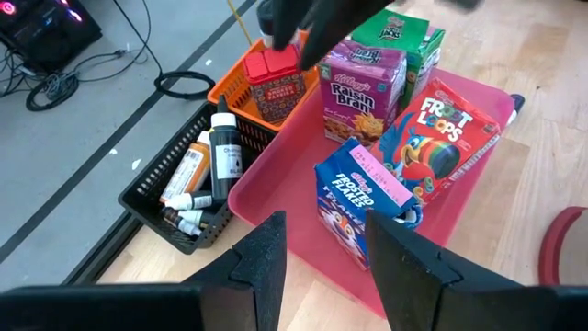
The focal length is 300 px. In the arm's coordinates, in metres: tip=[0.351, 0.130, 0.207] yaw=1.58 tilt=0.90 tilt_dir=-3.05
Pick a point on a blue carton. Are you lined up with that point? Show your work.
Blue carton: at (358, 187)
Going straight down, the gripper lands at: (330, 301)
Error right in the image ≈ 0.025 m
Error up in the image ≈ 0.060 m
Image right, in the arm's axes = (cos(yaw), sin(yaw)) = (cos(1.58), sin(1.58)) = (-0.009, 1.000)
Image up, in the arm's axes = (-sin(yaw), cos(yaw)) = (-1.000, -0.009)
Move = error right × image right + error up × image up = 0.025 × (-0.009, 1.000) + 0.060 × (-1.000, -0.009) = (-0.060, 0.024) m
Goal = tip + move = (0.351, 0.130) + (-0.060, 0.024) = (0.291, 0.154) m
Length of the move = √((-0.060)² + 0.024²) = 0.065 m
Lined up (within 0.02 m)? 0.065 ≥ 0.02, so no
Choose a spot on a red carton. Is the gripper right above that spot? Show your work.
Red carton: at (442, 134)
Going straight down, the gripper lands at: (330, 301)
Error right in the image ≈ 0.108 m
Error up in the image ≈ 0.124 m
Image right, in the arm's axes = (cos(yaw), sin(yaw)) = (cos(1.58), sin(1.58)) = (-0.009, 1.000)
Image up, in the arm's axes = (-sin(yaw), cos(yaw)) = (-1.000, -0.009)
Move = error right × image right + error up × image up = 0.108 × (-0.009, 1.000) + 0.124 × (-1.000, -0.009) = (-0.125, 0.107) m
Goal = tip + move = (0.351, 0.130) + (-0.125, 0.107) = (0.226, 0.237) m
Length of the move = √((-0.125)² + 0.107²) = 0.165 m
Lined up (within 0.02 m)? 0.165 ≥ 0.02, so no
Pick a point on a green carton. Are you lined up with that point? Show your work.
Green carton: at (401, 32)
Going straight down, the gripper lands at: (330, 301)
Error right in the image ≈ 0.080 m
Error up in the image ≈ 0.213 m
Image right, in the arm's axes = (cos(yaw), sin(yaw)) = (cos(1.58), sin(1.58)) = (-0.009, 1.000)
Image up, in the arm's axes = (-sin(yaw), cos(yaw)) = (-1.000, -0.009)
Move = error right × image right + error up × image up = 0.080 × (-0.009, 1.000) + 0.213 × (-1.000, -0.009) = (-0.214, 0.078) m
Goal = tip + move = (0.351, 0.130) + (-0.214, 0.078) = (0.137, 0.208) m
Length of the move = √((-0.214)² + 0.078²) = 0.228 m
Lined up (within 0.02 m)? 0.228 ≥ 0.02, so no
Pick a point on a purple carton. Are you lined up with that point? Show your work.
Purple carton: at (362, 70)
Going straight down, the gripper lands at: (330, 301)
Error right in the image ≈ 0.040 m
Error up in the image ≈ 0.169 m
Image right, in the arm's axes = (cos(yaw), sin(yaw)) = (cos(1.58), sin(1.58)) = (-0.009, 1.000)
Image up, in the arm's axes = (-sin(yaw), cos(yaw)) = (-1.000, -0.009)
Move = error right × image right + error up × image up = 0.040 × (-0.009, 1.000) + 0.169 × (-1.000, -0.009) = (-0.169, 0.038) m
Goal = tip + move = (0.351, 0.130) + (-0.169, 0.038) = (0.182, 0.168) m
Length of the move = √((-0.169)² + 0.038²) = 0.173 m
Lined up (within 0.02 m)? 0.173 ≥ 0.02, so no
